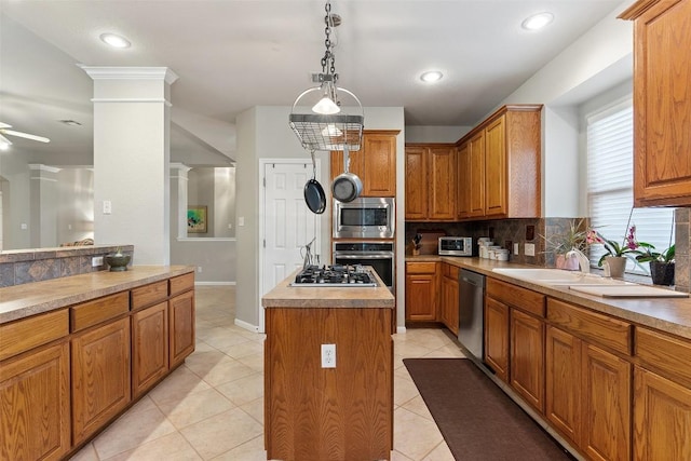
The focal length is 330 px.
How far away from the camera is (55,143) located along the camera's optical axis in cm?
602

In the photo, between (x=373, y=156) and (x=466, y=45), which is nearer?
(x=466, y=45)

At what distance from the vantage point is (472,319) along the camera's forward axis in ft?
9.82

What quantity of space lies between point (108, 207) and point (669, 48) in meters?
4.01

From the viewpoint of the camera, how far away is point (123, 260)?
8.70 feet

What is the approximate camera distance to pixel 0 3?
7.13 feet

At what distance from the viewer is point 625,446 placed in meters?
1.36

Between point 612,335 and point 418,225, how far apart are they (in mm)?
3225

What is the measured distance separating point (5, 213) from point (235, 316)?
613 centimetres

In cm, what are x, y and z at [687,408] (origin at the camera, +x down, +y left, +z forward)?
(61, -117, 112)

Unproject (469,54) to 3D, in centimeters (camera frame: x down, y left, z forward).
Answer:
(-146, -102, 273)

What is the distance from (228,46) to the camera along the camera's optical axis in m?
2.64

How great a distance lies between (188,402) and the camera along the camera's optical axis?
2334 mm

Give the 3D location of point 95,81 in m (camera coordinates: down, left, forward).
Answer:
(-1.38, 2.31, 3.04)

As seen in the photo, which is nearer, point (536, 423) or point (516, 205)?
point (536, 423)

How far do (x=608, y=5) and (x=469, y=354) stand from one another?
2.90 meters

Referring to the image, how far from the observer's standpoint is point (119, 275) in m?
2.42

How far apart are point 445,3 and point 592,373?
89.5 inches

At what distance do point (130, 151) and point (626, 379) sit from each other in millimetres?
3805

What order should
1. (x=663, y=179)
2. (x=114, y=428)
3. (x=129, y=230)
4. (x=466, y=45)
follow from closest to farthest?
(x=663, y=179) → (x=114, y=428) → (x=466, y=45) → (x=129, y=230)

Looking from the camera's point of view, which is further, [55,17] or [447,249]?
[447,249]

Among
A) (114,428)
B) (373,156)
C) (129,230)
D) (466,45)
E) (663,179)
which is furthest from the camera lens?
(373,156)

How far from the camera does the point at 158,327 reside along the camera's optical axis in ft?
8.05
